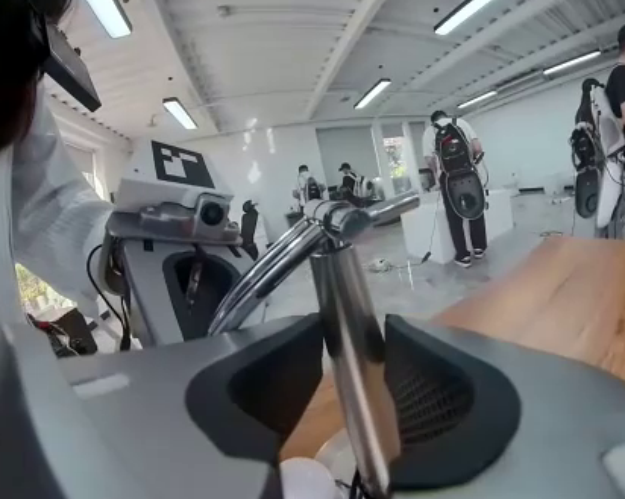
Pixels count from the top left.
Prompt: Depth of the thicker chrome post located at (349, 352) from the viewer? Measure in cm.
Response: 11.0 centimetres.

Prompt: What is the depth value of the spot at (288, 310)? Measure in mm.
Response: 2600 millimetres.

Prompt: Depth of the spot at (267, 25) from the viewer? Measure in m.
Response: 1.803 metres.

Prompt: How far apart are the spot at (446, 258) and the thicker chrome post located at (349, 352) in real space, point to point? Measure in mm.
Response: 2687 millimetres.

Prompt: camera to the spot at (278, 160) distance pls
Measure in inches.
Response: 196.7 inches.

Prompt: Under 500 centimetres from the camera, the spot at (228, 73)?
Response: Yep.

